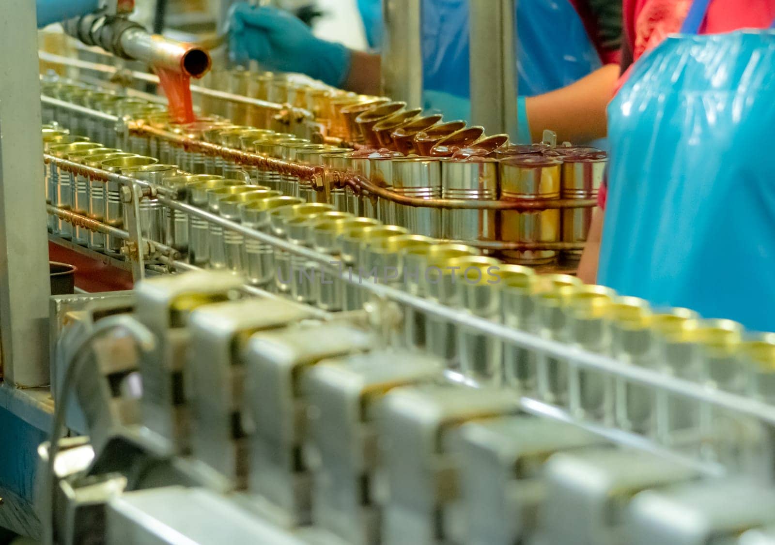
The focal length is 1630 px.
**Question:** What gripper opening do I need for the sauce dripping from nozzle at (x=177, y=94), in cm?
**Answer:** Approximately 2.9 centimetres

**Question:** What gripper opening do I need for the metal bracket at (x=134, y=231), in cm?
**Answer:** Approximately 1.3 centimetres

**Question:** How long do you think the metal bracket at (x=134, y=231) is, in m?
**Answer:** Approximately 0.081 metres

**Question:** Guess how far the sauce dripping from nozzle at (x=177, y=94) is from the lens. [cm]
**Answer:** Approximately 186.4 centimetres

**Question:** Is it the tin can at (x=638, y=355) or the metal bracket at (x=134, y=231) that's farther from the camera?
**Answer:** The metal bracket

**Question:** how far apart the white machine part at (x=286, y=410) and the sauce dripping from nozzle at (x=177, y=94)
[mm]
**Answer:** Approximately 933 millimetres

